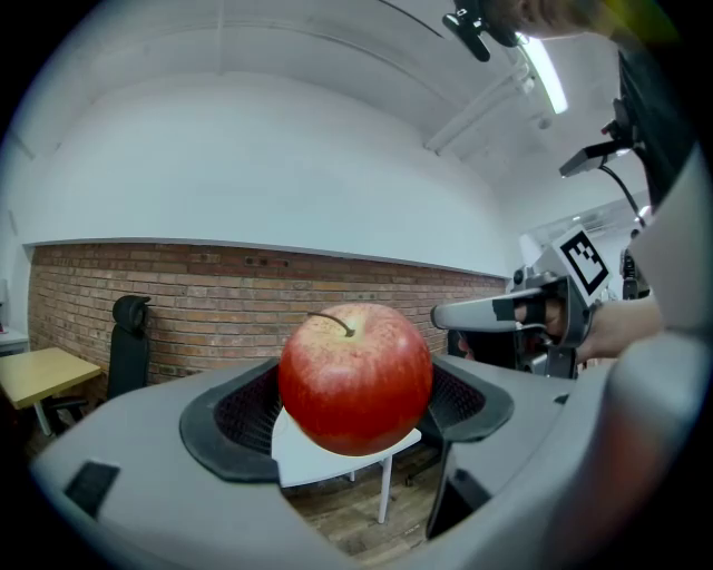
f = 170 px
[INFO] lens-to-red apple near (354, 380) distance: 5.4 centimetres
[INFO] lens-to-pixel (255, 301) distance: 76.4 centimetres
[INFO] lens-to-pixel (375, 292) distance: 107.9 centimetres
[INFO] lens-to-pixel (410, 158) distance: 126.2 centimetres
[INFO] lens-to-pixel (282, 208) distance: 74.1 centimetres
[INFO] lens-to-pixel (449, 149) distance: 171.1 centimetres
[INFO] foreground pick, pixel (440, 188) vs pixel (471, 178): pixel (440, 188)
[INFO] dist pixel (440, 188) to the red apple near (354, 380): 182.1 centimetres
